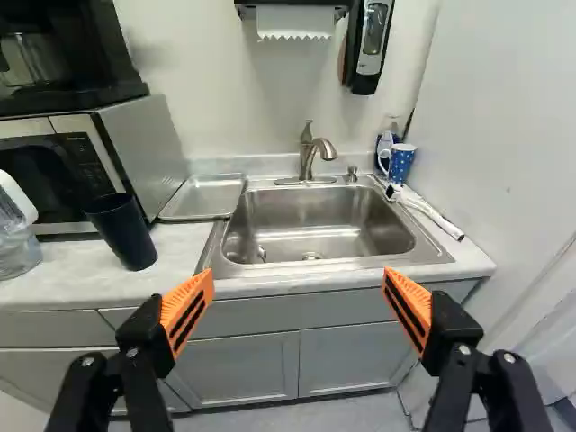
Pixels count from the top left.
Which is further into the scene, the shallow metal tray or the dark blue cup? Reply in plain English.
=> Looks like the shallow metal tray.
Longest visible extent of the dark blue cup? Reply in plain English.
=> 0.18 m end to end.
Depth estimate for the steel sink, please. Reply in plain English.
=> I'd estimate 0.94 m.
